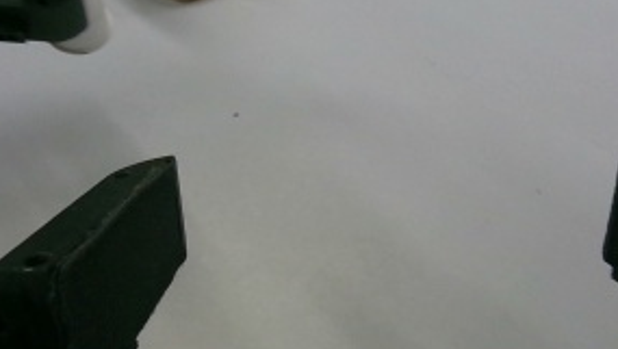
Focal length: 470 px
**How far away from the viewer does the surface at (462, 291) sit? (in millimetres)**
189mm.

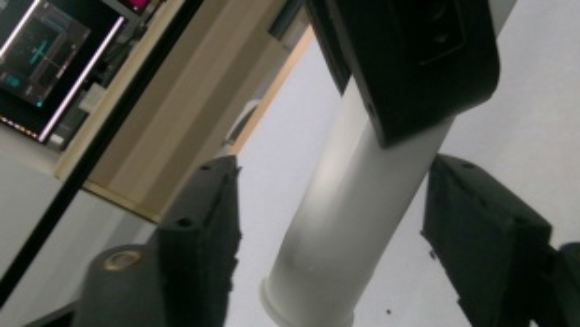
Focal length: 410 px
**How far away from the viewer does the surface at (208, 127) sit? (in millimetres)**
1455mm.

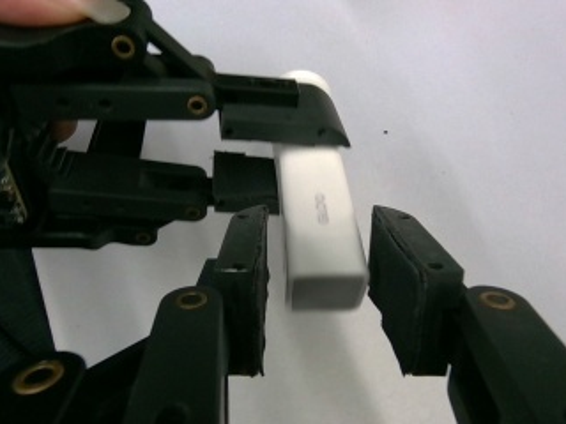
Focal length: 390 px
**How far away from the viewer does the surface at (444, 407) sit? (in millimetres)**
189mm.

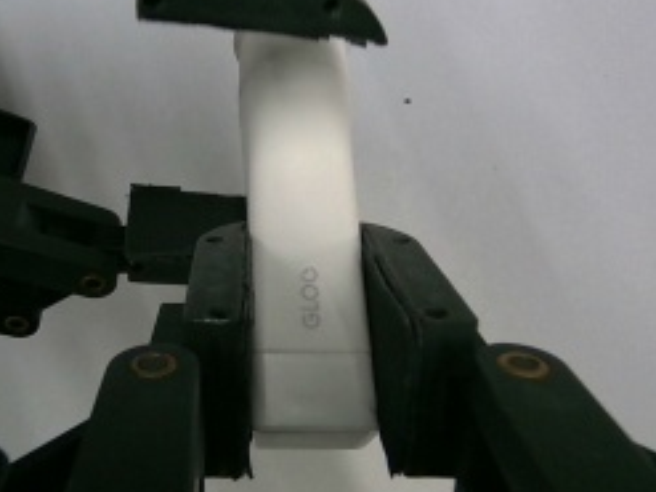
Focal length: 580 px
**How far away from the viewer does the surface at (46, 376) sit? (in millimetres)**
194mm.

